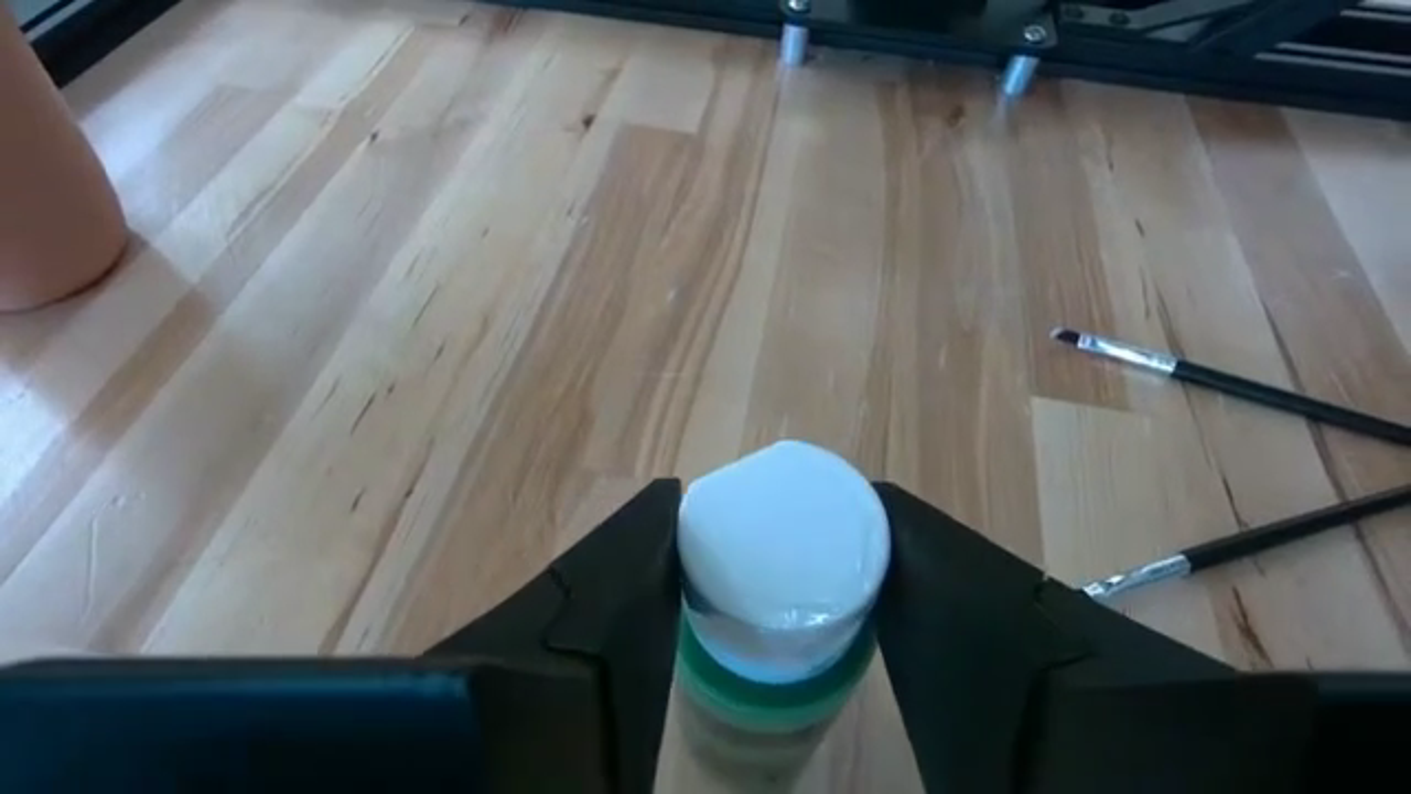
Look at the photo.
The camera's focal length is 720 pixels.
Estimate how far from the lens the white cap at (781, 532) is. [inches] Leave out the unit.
3
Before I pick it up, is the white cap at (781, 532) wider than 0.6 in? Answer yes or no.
Yes
